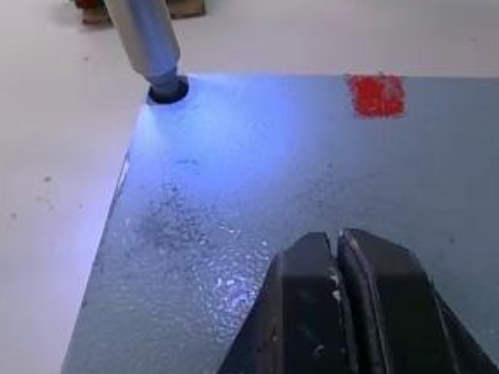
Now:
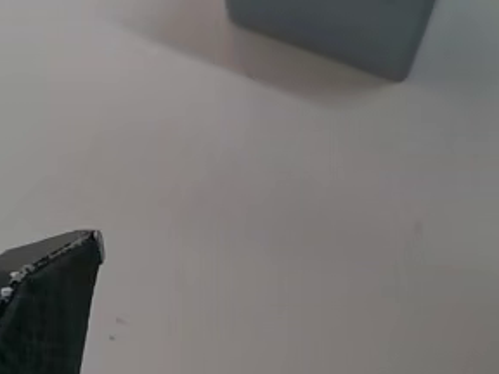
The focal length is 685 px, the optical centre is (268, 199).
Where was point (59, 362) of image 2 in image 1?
on the gripper
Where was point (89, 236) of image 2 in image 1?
on the gripper
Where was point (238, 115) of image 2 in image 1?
out of view
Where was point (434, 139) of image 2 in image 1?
out of view
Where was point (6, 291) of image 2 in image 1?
on the gripper
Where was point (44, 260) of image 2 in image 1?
on the gripper
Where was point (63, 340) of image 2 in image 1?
on the gripper
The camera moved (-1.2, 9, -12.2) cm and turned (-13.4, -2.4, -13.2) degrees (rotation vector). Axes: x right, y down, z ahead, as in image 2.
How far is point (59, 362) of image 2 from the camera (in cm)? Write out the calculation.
In image 1: it moves with the camera, so can't triangulate
Estimated depth ≈ 8.2 cm
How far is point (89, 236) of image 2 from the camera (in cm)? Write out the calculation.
In image 1: it moves with the camera, so can't triangulate
Estimated depth ≈ 9.7 cm
